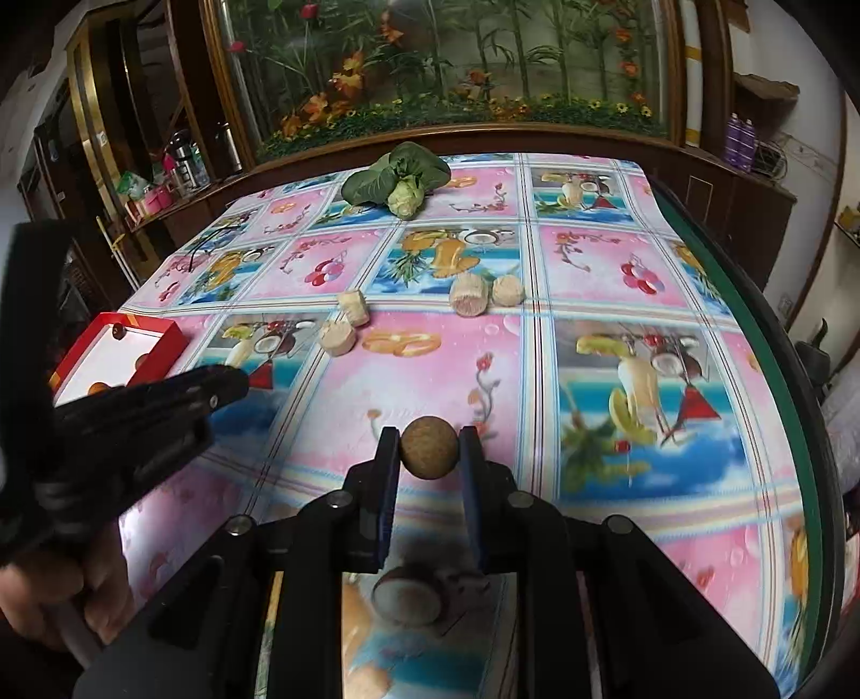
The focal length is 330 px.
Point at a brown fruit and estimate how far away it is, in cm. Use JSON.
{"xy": [428, 442], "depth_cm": 10.8}
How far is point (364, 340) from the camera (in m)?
0.225
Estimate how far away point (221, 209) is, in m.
1.220
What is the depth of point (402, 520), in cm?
13.9
